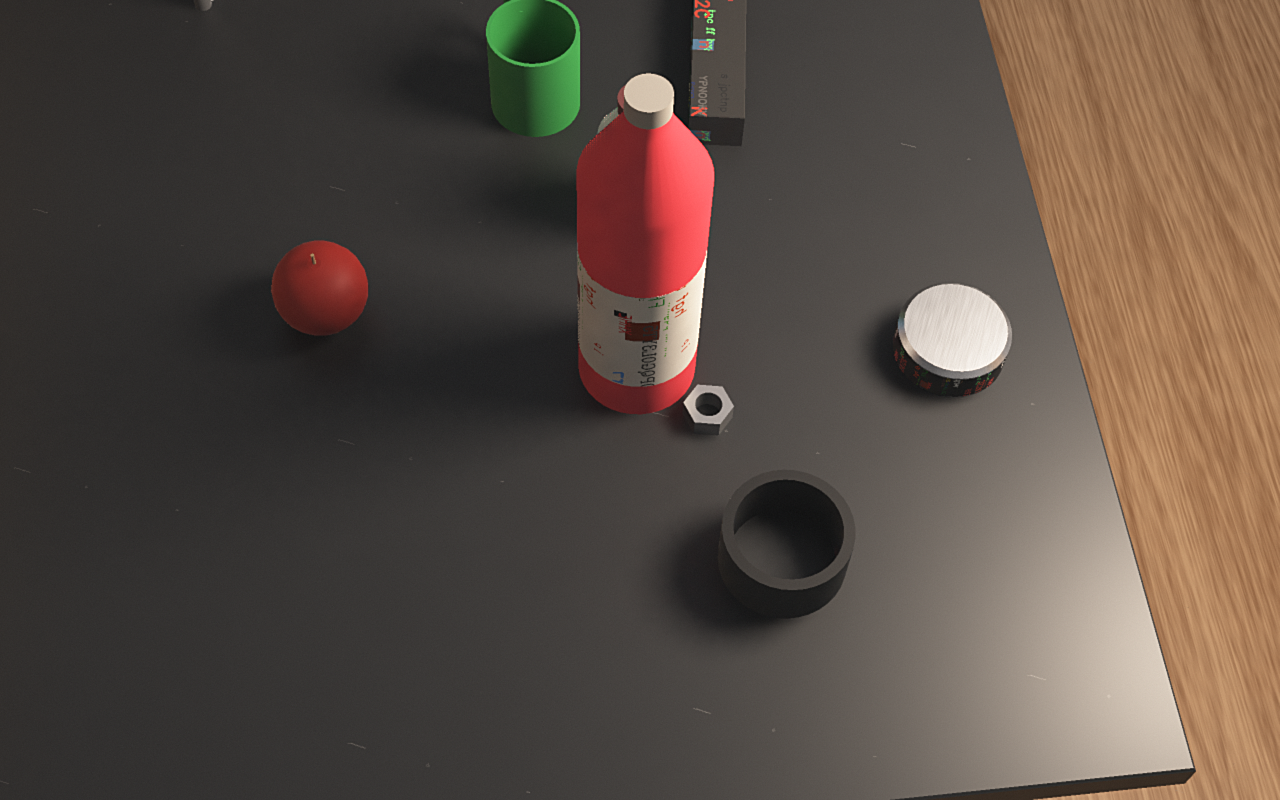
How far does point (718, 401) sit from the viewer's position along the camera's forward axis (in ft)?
4.263

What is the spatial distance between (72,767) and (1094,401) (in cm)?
145.0

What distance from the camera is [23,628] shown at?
1206mm

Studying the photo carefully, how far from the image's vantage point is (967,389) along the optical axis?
1.305 m

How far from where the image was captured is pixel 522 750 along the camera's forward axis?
117.1cm

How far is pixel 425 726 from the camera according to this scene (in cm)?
117.8

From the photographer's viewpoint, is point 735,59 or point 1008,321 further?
point 735,59

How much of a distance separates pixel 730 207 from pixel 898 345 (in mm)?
187

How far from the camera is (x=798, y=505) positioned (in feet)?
4.118

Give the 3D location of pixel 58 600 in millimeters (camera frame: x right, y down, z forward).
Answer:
(-402, 139, 1217)

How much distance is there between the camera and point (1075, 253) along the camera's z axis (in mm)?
2344

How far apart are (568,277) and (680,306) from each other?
0.191 m

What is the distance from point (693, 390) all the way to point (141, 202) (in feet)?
1.533

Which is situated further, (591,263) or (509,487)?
(509,487)

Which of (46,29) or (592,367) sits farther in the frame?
(46,29)

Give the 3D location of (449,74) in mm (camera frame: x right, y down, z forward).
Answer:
(-158, -271, 1464)

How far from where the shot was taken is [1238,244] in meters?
2.358
